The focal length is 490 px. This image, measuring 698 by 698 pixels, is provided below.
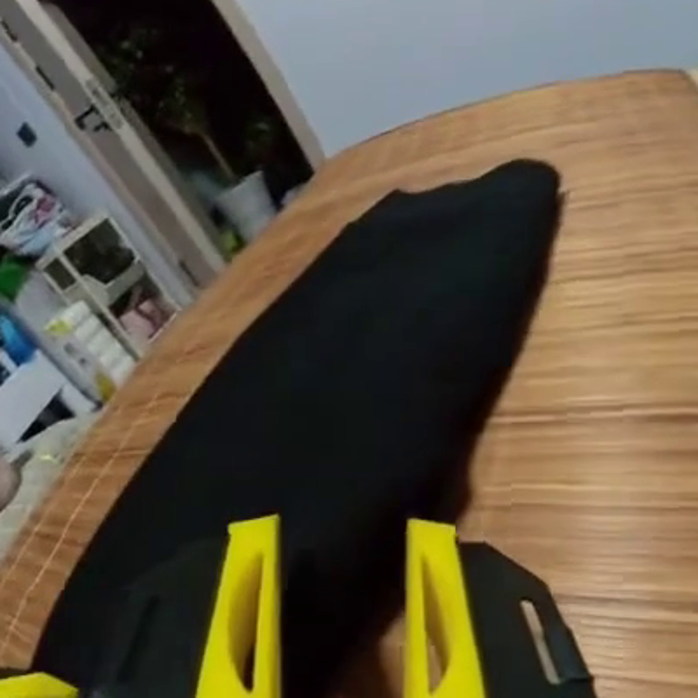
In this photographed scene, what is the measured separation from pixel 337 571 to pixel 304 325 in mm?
253

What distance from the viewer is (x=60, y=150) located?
2.271 meters

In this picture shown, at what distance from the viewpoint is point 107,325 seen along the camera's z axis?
2.404 meters

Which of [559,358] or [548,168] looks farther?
[548,168]

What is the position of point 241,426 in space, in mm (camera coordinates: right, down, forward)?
(-74, 50, 332)

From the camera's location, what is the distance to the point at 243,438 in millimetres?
318

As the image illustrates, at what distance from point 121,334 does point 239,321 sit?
6.924 ft

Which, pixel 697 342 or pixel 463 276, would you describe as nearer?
pixel 697 342

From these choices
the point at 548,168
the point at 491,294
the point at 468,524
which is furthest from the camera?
the point at 548,168

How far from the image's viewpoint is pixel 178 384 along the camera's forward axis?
538 millimetres

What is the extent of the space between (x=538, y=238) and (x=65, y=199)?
2732mm

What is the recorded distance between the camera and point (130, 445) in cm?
48.5

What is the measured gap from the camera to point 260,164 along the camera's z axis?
339.0 cm

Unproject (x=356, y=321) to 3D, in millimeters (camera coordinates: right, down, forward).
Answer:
(6, -20, 373)

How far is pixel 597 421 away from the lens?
232 millimetres

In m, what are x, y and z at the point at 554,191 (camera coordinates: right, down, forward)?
(0.186, -0.160, 0.451)

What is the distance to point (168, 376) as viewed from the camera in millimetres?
575

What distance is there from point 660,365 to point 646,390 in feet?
0.071

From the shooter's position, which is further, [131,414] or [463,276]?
[131,414]

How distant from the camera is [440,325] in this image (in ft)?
1.032

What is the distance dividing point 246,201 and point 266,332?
299.0cm

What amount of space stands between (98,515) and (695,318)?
49.9cm

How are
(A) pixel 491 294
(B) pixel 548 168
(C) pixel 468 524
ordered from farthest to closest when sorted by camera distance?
1. (B) pixel 548 168
2. (A) pixel 491 294
3. (C) pixel 468 524
